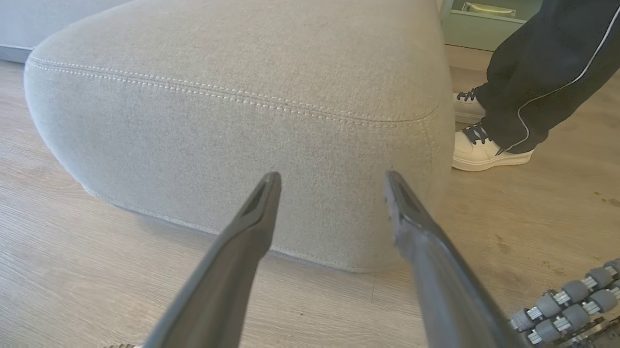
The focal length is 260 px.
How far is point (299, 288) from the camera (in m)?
0.444
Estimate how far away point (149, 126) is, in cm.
28.2
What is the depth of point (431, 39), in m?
0.369
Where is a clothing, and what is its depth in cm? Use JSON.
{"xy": [609, 2], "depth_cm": 38.5}
